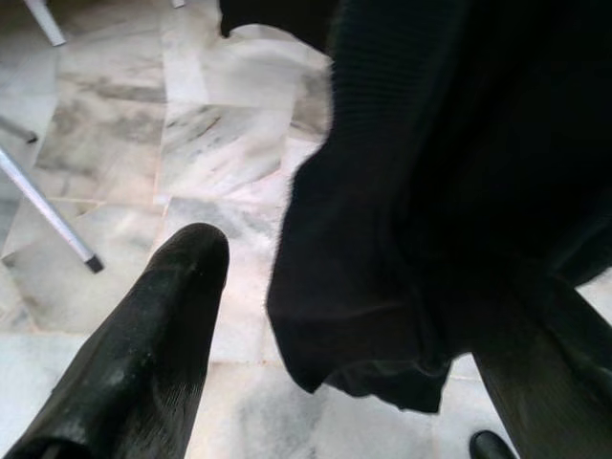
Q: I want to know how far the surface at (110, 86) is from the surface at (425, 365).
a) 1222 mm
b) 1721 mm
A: a
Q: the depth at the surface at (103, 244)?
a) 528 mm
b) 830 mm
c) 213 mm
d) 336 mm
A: b
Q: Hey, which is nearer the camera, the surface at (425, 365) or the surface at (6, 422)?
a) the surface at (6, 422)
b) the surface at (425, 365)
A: b
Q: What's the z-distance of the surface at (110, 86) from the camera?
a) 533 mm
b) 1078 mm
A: b
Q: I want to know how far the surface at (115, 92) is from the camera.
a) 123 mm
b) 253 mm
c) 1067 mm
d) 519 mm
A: c
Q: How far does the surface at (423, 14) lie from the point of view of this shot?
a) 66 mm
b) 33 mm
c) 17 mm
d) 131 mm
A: a
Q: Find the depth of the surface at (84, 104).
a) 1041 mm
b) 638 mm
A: a
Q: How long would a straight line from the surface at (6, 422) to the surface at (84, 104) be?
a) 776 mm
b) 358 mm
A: a
